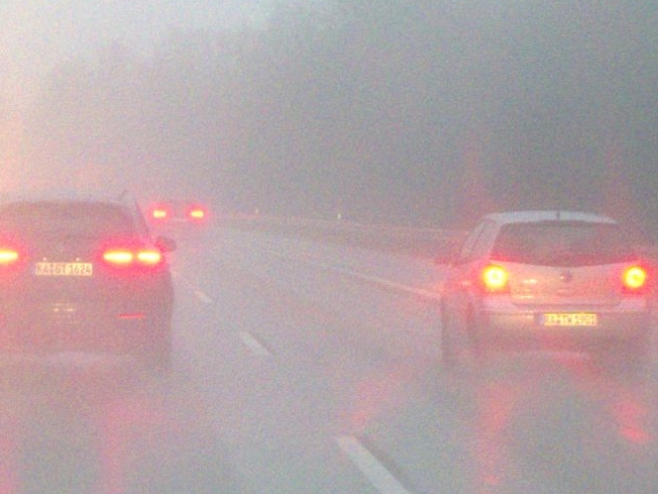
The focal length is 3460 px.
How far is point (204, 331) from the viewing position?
2745 centimetres

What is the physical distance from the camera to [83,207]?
90.3ft

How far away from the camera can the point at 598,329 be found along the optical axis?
97.2 feet

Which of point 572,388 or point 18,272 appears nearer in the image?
point 18,272

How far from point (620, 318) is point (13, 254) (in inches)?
218

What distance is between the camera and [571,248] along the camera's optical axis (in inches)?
1173

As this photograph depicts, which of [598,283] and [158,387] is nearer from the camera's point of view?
[158,387]

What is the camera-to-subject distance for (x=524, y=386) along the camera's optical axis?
29644mm

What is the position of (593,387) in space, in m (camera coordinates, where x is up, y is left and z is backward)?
(-1.19, -2.26, -29.62)

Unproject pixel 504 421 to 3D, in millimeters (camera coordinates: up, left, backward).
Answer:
(-1486, -1497, -29646)

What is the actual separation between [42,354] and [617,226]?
5.42 m

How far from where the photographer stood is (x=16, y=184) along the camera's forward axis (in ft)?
89.8

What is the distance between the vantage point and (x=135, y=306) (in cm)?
2744

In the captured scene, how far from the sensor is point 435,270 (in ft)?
97.6

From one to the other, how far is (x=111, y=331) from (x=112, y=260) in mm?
567

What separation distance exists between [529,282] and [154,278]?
379 centimetres

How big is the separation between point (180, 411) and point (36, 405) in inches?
45.6

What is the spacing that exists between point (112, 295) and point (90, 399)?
2.75 ft

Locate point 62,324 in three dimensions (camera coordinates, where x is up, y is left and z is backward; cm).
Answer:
(-61, 212, -2741)

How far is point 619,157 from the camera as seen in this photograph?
97.9 ft

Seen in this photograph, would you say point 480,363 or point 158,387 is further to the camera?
point 480,363
